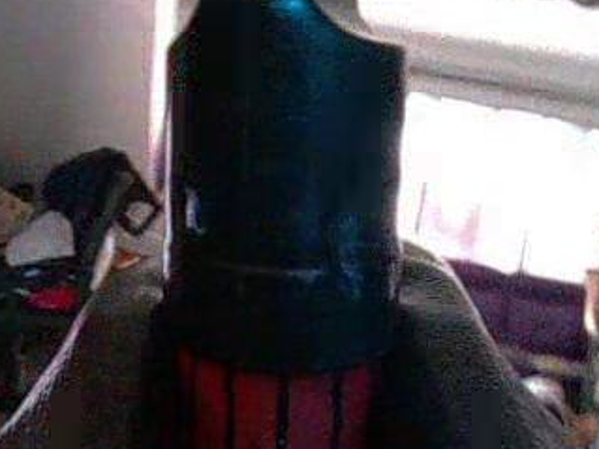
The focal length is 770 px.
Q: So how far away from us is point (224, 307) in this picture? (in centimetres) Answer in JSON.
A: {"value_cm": 6.7}
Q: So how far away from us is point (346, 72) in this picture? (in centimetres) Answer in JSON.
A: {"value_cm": 6.3}
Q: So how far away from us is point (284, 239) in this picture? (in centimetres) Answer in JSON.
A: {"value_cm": 6.5}
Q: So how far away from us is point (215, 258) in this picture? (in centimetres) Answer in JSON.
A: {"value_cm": 6.7}
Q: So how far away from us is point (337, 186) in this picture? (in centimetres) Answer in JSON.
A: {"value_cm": 6.5}
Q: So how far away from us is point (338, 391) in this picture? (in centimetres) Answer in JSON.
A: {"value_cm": 6.9}
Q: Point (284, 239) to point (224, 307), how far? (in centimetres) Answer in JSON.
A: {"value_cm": 0.8}
